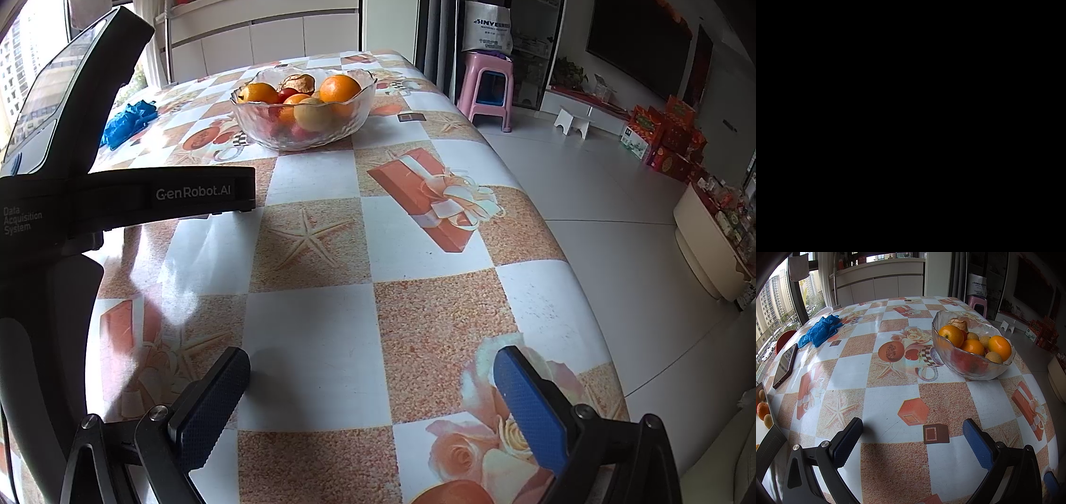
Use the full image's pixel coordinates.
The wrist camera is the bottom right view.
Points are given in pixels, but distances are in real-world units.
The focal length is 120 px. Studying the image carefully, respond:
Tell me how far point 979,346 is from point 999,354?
0.101ft

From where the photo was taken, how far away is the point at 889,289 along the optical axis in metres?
1.053

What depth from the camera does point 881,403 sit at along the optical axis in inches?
5.00

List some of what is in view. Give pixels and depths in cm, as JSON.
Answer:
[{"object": "desk", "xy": [891, 397], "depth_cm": 13.2}]

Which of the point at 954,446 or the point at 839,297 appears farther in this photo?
the point at 839,297

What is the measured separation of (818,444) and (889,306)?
39.7 centimetres

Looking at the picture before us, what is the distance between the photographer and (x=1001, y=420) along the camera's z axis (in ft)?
0.365

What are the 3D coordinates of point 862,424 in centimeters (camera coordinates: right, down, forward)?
(-5.0, 4.0, 10.9)

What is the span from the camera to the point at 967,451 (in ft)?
0.312

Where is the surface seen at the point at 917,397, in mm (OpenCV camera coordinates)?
(6, 14, 132)

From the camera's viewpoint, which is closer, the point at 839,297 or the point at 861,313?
the point at 861,313

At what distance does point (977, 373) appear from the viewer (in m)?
0.122

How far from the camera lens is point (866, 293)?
104.8 cm

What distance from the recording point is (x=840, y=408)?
12.2cm

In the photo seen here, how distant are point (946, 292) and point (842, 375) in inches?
56.81

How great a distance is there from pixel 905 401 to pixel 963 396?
0.224 ft

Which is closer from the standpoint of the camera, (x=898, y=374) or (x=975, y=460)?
(x=975, y=460)

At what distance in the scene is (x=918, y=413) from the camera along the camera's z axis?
12.1cm
